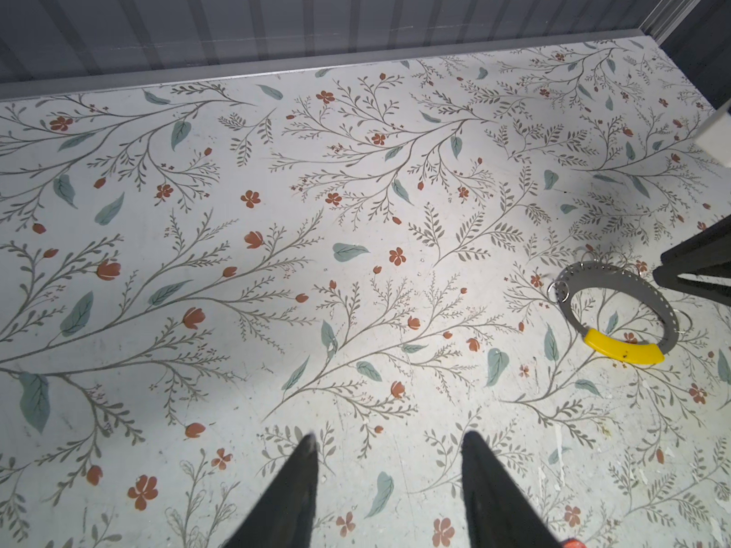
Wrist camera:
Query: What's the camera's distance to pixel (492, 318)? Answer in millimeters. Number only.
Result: 275
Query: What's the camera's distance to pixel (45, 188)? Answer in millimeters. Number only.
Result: 271
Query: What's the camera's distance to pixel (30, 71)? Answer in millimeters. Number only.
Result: 326
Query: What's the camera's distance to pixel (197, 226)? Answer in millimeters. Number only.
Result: 275
